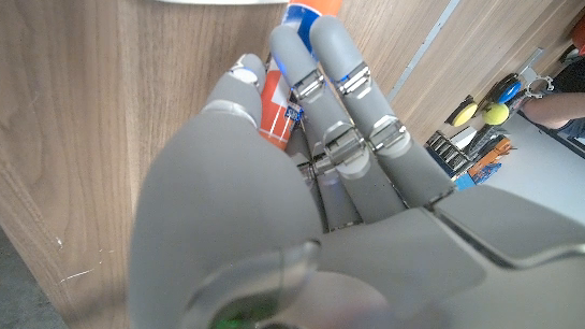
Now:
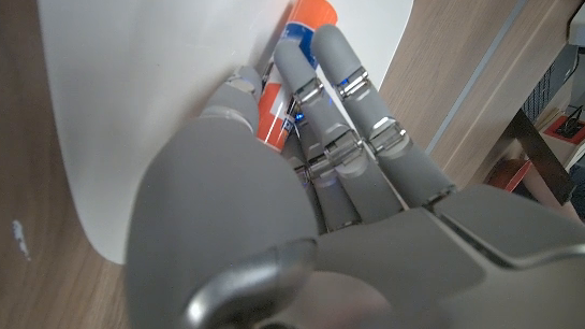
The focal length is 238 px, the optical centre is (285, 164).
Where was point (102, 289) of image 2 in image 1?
[126, 54]
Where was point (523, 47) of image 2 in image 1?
out of view
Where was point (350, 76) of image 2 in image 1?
moved
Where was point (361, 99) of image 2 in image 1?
moved
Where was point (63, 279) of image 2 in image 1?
[84, 27]
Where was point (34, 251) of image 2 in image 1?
out of view
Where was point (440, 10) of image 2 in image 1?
out of view
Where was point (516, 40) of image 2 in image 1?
out of view
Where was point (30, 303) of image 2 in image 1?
[63, 52]
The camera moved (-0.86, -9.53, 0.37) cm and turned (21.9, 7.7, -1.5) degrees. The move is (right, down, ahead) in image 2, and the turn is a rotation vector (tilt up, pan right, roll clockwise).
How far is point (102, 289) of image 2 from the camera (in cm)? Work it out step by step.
In image 1: (126, 54)
Lens distortion: small, but non-square pixels can throw off triangulation
Estimated depth ≈ 17.6 cm
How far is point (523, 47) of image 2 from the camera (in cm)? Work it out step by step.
In image 1: out of view, so can't triangulate
Estimated depth ≈ 36.2 cm
